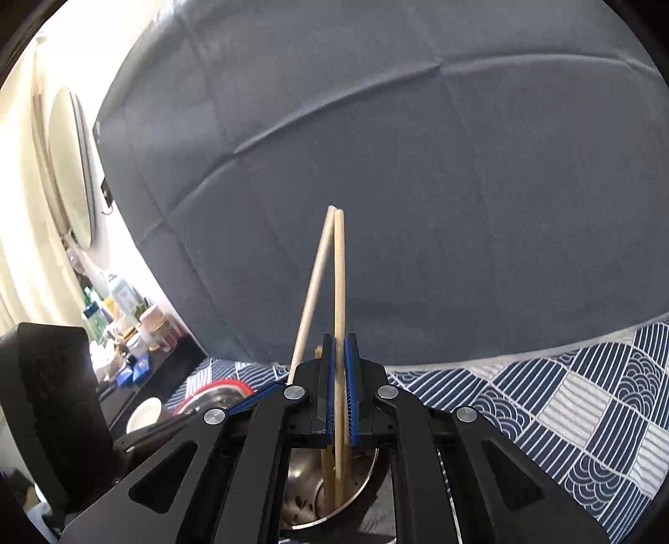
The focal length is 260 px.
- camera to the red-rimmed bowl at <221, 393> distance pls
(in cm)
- 33.8 centimetres
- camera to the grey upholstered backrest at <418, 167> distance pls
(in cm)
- 18.4 centimetres
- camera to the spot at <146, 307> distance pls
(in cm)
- 53.4 centimetres
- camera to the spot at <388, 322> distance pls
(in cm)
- 28.6 centimetres
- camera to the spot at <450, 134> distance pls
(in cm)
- 15.9 centimetres
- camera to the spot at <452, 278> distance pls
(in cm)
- 22.7 centimetres
